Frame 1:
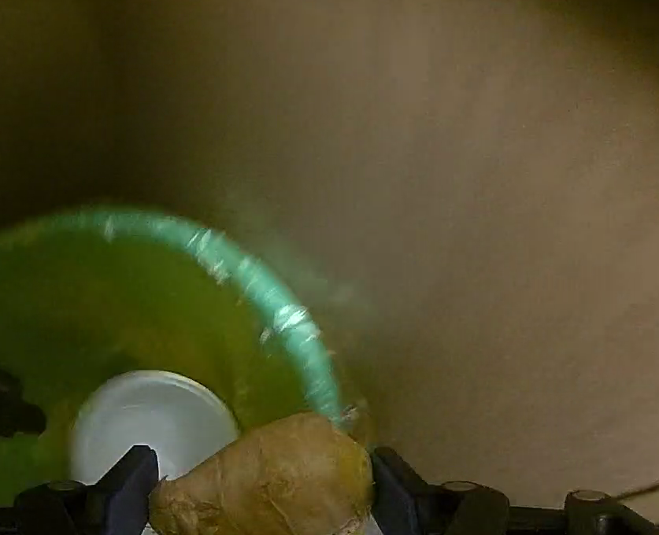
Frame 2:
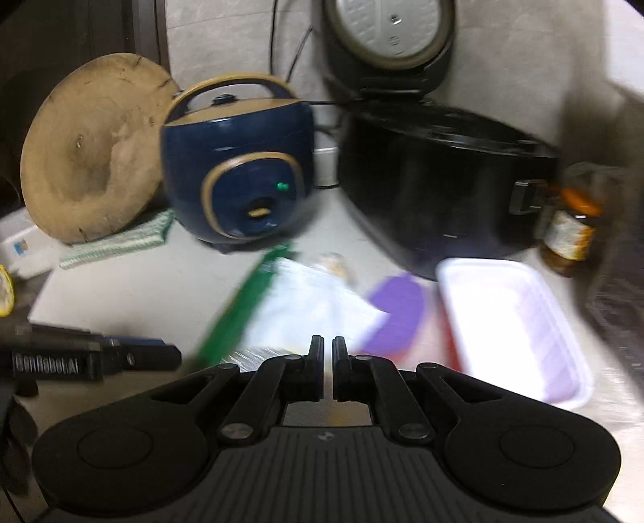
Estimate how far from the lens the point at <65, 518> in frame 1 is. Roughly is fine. 8 centimetres
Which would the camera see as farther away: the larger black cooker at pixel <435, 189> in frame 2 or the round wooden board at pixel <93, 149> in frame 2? The round wooden board
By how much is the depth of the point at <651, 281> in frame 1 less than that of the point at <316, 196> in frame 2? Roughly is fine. 37 centimetres
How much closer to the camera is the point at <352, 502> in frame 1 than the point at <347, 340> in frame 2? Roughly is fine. 14 centimetres
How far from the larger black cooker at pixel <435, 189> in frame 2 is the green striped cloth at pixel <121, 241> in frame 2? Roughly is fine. 48 centimetres
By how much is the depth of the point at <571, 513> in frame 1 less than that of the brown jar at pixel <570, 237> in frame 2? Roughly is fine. 23 centimetres
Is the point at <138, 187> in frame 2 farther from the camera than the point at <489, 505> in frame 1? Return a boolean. True
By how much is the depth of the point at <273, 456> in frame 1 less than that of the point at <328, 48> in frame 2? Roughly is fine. 26 centimetres
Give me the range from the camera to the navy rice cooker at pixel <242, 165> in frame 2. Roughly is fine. 30 centimetres
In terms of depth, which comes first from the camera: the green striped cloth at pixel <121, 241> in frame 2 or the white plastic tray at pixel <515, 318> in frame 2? The white plastic tray
